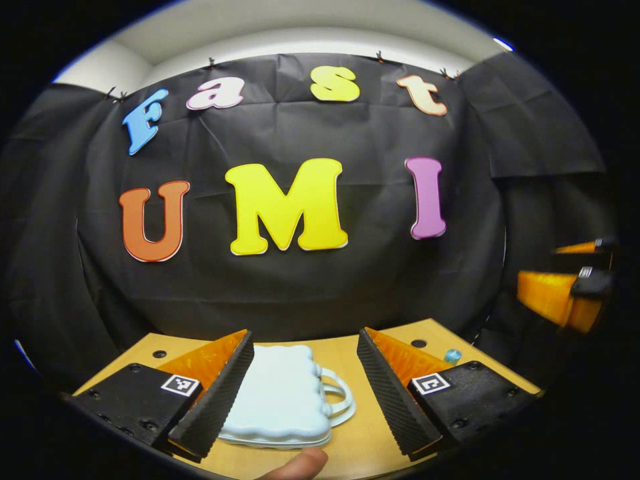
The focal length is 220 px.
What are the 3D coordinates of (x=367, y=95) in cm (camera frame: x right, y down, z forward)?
(17.5, -58.3, 57.9)

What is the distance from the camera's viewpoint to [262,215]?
54.2 centimetres

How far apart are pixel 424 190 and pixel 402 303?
16.13 inches

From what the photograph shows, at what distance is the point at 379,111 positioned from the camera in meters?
0.586

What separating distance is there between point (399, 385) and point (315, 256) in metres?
0.500

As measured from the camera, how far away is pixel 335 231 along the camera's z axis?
56.5cm

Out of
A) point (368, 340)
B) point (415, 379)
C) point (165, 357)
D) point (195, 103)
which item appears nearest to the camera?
point (415, 379)

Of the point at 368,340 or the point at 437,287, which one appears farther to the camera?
the point at 437,287

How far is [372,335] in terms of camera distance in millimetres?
122

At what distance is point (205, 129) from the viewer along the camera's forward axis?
1.717 ft

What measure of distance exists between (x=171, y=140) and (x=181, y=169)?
156 mm

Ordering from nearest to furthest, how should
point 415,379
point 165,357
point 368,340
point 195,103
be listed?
point 415,379 → point 368,340 → point 165,357 → point 195,103

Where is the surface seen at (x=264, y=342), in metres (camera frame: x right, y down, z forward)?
(-0.168, 0.359, 0.573)

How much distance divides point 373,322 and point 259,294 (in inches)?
14.57

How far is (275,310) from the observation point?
0.561m

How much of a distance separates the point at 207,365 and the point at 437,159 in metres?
0.794

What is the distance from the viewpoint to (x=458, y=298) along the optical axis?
2.132 ft

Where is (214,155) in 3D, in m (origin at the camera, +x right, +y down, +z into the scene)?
(-0.308, -0.288, 0.529)

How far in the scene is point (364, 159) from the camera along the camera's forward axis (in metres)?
0.576

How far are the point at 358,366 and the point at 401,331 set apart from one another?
21.7 cm

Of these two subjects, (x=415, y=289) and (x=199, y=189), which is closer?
(x=199, y=189)

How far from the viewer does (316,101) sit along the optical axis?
562 millimetres

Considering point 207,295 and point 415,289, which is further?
point 415,289
